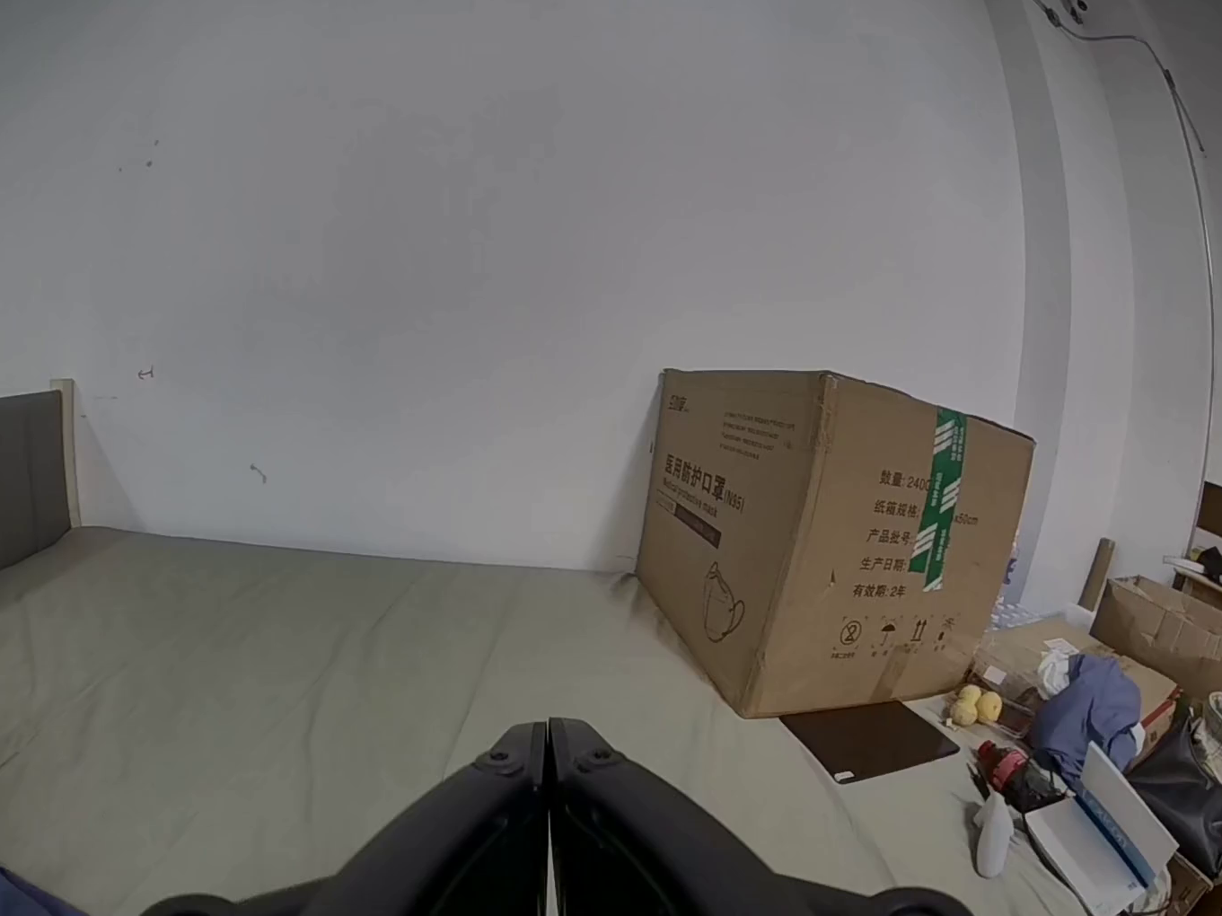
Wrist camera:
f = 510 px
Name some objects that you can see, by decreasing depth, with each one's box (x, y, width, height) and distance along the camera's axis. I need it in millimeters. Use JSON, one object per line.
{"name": "large cardboard box", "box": [637, 370, 396, 347], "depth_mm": 605}
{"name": "dark brown flat board", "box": [782, 701, 178, 83], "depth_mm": 596}

